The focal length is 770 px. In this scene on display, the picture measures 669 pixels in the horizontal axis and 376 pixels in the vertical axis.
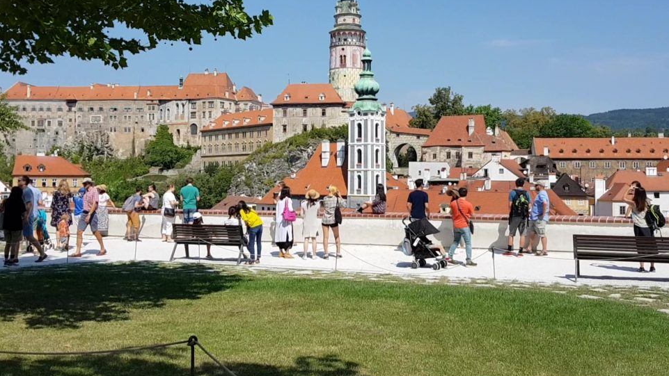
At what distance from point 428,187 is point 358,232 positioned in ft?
174

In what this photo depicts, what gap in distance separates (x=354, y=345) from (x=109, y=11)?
17.1 ft

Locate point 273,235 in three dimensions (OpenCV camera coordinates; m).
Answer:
(-1.48, 1.16, 18.78)

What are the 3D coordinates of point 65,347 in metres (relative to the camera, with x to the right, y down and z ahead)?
(-2.68, 1.60, 7.74)

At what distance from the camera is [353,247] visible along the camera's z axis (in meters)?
17.7

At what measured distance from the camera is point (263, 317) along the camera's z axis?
9.12 meters

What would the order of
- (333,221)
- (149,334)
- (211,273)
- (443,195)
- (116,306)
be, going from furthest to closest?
1. (443,195)
2. (333,221)
3. (211,273)
4. (116,306)
5. (149,334)

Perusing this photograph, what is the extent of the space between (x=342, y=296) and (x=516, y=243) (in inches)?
302

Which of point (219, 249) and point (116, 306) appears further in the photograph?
point (219, 249)

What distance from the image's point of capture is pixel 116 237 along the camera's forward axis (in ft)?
68.7

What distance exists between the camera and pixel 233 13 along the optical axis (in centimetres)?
1019

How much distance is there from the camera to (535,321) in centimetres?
871

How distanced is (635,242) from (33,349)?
908 cm

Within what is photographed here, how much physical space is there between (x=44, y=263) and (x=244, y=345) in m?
8.91

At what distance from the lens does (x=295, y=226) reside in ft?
61.8

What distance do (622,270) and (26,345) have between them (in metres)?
10.0

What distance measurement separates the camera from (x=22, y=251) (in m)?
17.4

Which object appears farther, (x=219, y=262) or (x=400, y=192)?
(x=400, y=192)

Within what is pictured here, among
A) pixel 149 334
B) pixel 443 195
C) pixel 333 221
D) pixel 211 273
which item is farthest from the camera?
pixel 443 195

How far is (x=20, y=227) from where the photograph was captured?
14.3 m

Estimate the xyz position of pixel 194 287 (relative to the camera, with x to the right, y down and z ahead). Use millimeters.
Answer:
(-2068, 1472, 11419)

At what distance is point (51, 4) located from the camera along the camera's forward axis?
9082 millimetres
